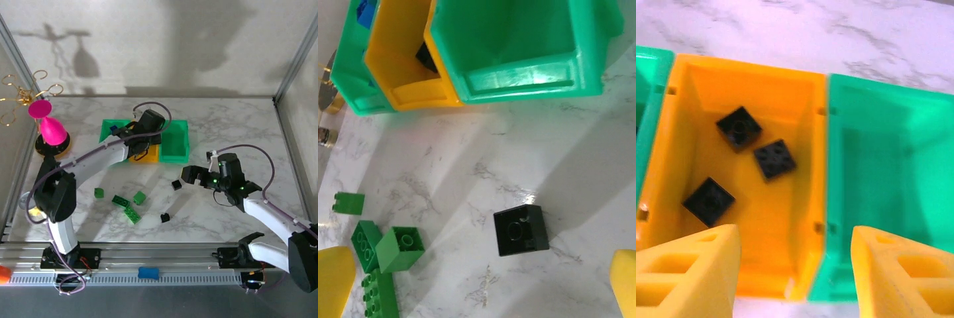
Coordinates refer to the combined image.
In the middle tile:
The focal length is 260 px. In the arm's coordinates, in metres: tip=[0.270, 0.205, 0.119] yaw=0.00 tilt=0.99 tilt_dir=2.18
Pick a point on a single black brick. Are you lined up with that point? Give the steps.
Single black brick: at (521, 230)
Where the gripper would land if it went straight down: (590, 255)
Offset right in the picture ≈ -0.038 m
Offset up in the picture ≈ 0.016 m
Picture right, in the arm's axes = (cos(yaw), sin(yaw)) = (cos(0.00), sin(0.00)) = (1.000, 0.000)
Picture up, in the arm's axes = (-sin(yaw), cos(yaw)) = (0.000, 1.000)
Move = offset right × picture right + offset up × picture up = -0.038 × (1.000, 0.000) + 0.016 × (0.000, 1.000) = (-0.038, 0.016) m
Target = tip + move = (0.270, 0.205) + (-0.038, 0.016) = (0.232, 0.221) m
Distance to move = √((-0.038)² + 0.016²) = 0.041 m
Lined up (within 0.02 m)? 0.041 ≥ 0.02, so no
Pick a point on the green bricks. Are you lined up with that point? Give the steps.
Green bricks: at (399, 248)
Where the gripper would land if it went straight down: (590, 255)
Offset right in the picture ≈ -0.183 m
Offset up in the picture ≈ 0.003 m
Picture right, in the arm's axes = (cos(yaw), sin(yaw)) = (cos(0.00), sin(0.00)) = (1.000, 0.000)
Picture up, in the arm's axes = (-sin(yaw), cos(yaw)) = (0.000, 1.000)
Move = offset right × picture right + offset up × picture up = -0.183 × (1.000, 0.000) + 0.003 × (0.000, 1.000) = (-0.183, 0.003) m
Target = tip + move = (0.270, 0.205) + (-0.183, 0.003) = (0.087, 0.208) m
Distance to move = √((-0.183)² + 0.003²) = 0.183 m
Lined up (within 0.02 m)? 0.183 ≥ 0.02, so no
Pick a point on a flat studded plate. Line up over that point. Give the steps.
Flat studded plate: at (378, 295)
Where the gripper would land if it went straight down: (590, 255)
Offset right in the picture ≈ -0.228 m
Offset up in the picture ≈ -0.045 m
Picture right, in the arm's axes = (cos(yaw), sin(yaw)) = (cos(0.00), sin(0.00)) = (1.000, 0.000)
Picture up, in the arm's axes = (-sin(yaw), cos(yaw)) = (0.000, 1.000)
Move = offset right × picture right + offset up × picture up = -0.228 × (1.000, 0.000) + (-0.045) × (0.000, 1.000) = (-0.228, -0.045) m
Target = tip + move = (0.270, 0.205) + (-0.228, -0.045) = (0.042, 0.160) m
Distance to move = √((-0.228)² + (-0.045)²) = 0.232 m
Lined up to begin with (within 0.02 m)? 0.232 ≥ 0.02, so no
